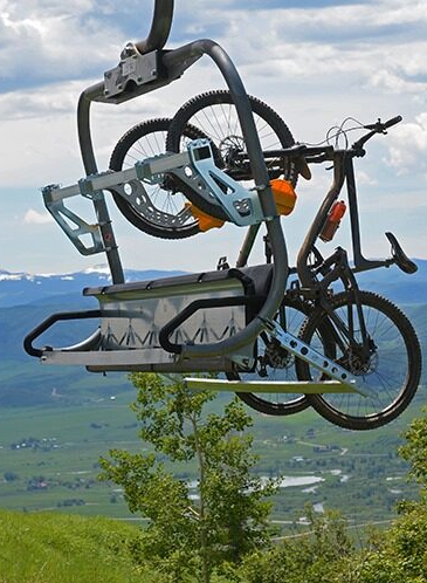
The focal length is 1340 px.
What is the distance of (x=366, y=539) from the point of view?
50121 millimetres

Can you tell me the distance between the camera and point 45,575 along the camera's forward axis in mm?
22235

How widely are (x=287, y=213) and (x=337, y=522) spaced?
44.6m

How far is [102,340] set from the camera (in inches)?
267

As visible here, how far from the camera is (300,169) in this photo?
627 centimetres

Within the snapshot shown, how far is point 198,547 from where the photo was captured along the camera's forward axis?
38241 millimetres

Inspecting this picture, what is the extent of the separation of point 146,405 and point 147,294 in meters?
28.4

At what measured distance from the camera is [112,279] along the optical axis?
23.5 feet

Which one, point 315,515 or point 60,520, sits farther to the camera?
point 315,515

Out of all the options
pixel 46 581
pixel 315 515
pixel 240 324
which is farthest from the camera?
pixel 315 515

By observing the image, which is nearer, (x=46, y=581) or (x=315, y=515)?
(x=46, y=581)

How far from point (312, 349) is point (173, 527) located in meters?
32.4

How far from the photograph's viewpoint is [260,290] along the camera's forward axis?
575 cm

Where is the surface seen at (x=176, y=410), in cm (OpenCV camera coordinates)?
(-98, 311, 3507)

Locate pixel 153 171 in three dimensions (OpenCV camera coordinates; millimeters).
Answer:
(-264, -530, 5922)

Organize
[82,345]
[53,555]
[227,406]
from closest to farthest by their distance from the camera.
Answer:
[82,345], [53,555], [227,406]

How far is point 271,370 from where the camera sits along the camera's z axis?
6046mm

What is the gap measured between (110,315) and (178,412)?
2859 cm

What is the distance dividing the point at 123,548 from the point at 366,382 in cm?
3255

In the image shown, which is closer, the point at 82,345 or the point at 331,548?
the point at 82,345

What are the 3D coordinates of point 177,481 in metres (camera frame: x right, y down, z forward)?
(-1.07, 5.62, 39.51)

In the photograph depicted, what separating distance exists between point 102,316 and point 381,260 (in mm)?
1422

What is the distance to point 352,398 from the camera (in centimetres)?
649
